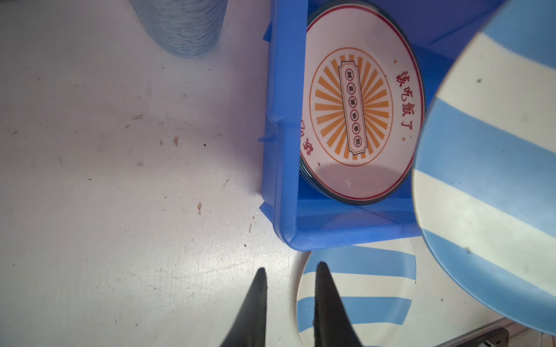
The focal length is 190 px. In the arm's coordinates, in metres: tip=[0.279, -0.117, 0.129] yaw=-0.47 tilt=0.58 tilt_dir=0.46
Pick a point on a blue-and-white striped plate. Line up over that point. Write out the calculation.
Blue-and-white striped plate: pixel (485, 172)
Spot straight below the gripper: (235, 221)
Offset right in the picture ≈ 0.115 m
Offset up in the picture ≈ 0.049 m
Picture right, in the arm's axes = (cos(yaw), sin(yaw)) = (cos(-0.47), sin(-0.47)) = (0.892, -0.453)
Picture up, in the arm's axes = (-sin(yaw), cos(yaw)) = (0.453, 0.892)
Move = offset right * picture right + offset up * picture up = 0.115 * (0.892, -0.453) + 0.049 * (0.453, 0.892) = (0.125, -0.008) m
Target = tip + move = (0.279, -0.117) + (0.125, -0.008) = (0.404, -0.125) m
Length of the move = sqrt(0.125^2 + (-0.008)^2) = 0.125 m
Lined up to begin with (within 0.02 m)? 0.125 >= 0.02, so no
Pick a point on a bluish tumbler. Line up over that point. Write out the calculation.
Bluish tumbler: pixel (182, 24)
Spot straight below the gripper: (235, 221)
Offset right in the picture ≈ -0.046 m
Offset up in the picture ≈ 0.143 m
Picture right, in the arm's axes = (cos(yaw), sin(yaw)) = (cos(-0.47), sin(-0.47)) = (0.892, -0.453)
Picture up, in the arm's axes = (-sin(yaw), cos(yaw)) = (0.453, 0.892)
Move = offset right * picture right + offset up * picture up = -0.046 * (0.892, -0.453) + 0.143 * (0.453, 0.892) = (0.024, 0.148) m
Target = tip + move = (0.279, -0.117) + (0.024, 0.148) = (0.303, 0.031) m
Length of the move = sqrt(0.024^2 + 0.148^2) = 0.150 m
Lined up to begin with (within 0.02 m)? 0.150 >= 0.02, so no
